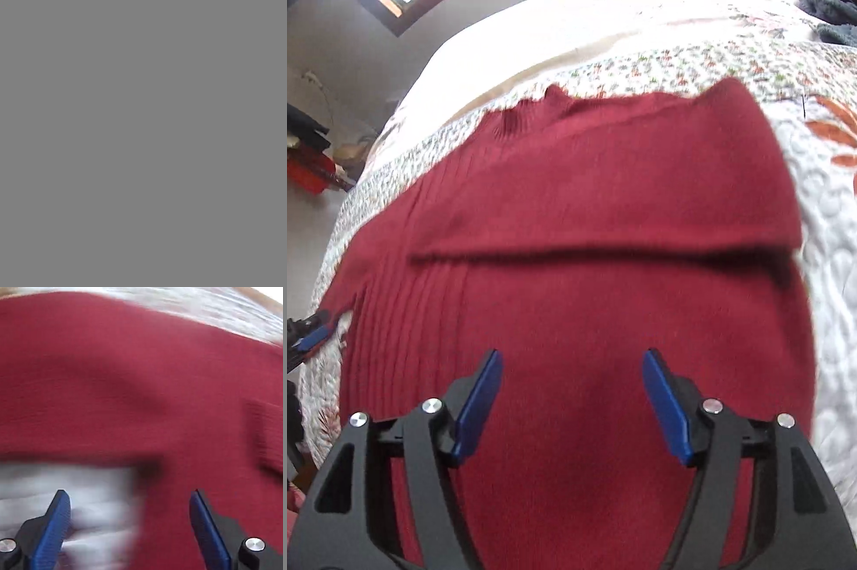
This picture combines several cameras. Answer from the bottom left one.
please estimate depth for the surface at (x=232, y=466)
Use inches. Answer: ~8.4 inches
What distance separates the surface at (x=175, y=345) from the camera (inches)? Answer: ~9.8 inches
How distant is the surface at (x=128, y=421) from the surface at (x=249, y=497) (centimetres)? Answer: ~12.1 centimetres
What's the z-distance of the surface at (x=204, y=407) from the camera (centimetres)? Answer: ~22.8 centimetres
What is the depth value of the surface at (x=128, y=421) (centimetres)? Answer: ~18.7 centimetres
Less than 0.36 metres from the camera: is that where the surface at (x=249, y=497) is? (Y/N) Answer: Y
